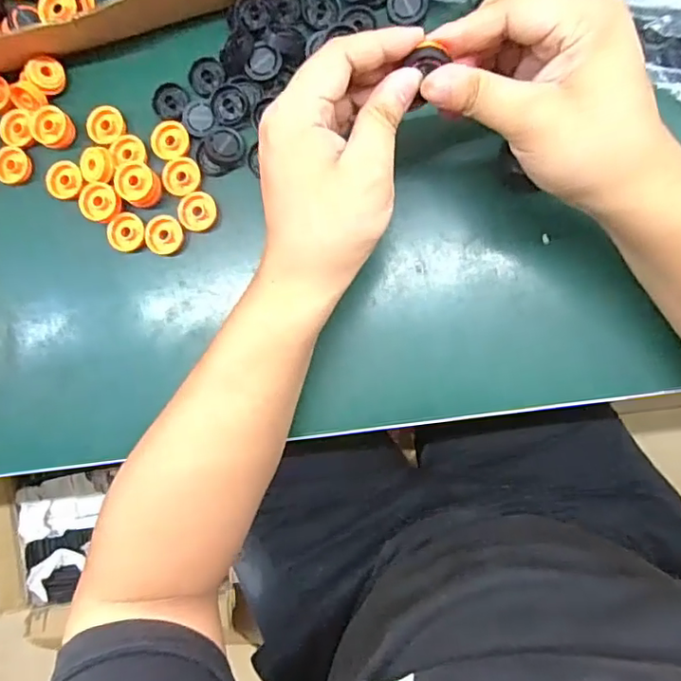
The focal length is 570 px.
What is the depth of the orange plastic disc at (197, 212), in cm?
38.3
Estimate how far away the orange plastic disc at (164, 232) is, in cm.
38.6
